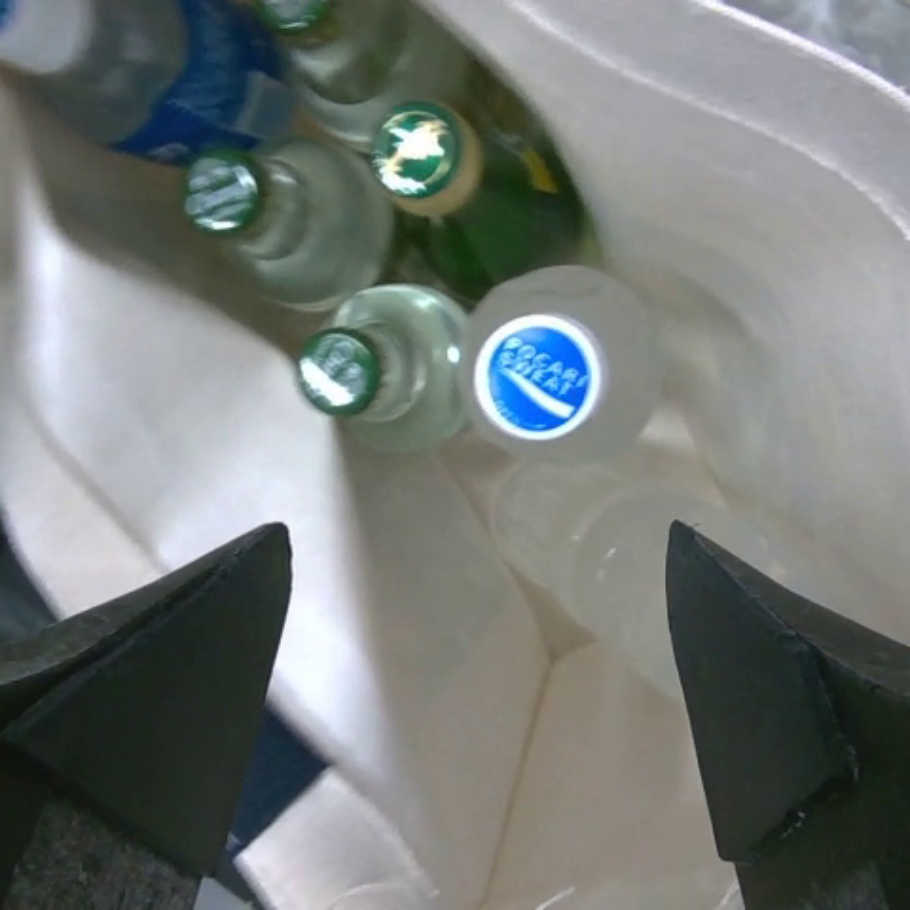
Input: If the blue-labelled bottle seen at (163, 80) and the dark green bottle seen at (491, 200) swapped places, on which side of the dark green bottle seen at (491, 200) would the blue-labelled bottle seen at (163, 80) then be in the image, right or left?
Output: Right.
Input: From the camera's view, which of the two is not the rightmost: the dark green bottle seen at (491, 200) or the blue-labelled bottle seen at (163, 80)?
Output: The blue-labelled bottle.
